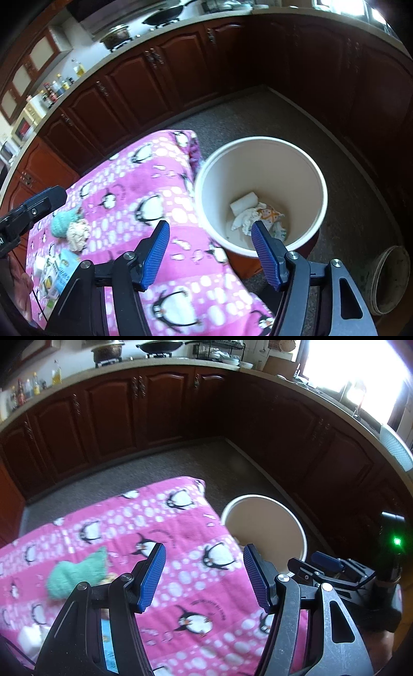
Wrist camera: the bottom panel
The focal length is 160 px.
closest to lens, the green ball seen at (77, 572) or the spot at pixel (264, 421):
The green ball seen at (77, 572)
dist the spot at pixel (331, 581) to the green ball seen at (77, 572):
32.3 centimetres
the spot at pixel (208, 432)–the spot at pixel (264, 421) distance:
55.3 centimetres
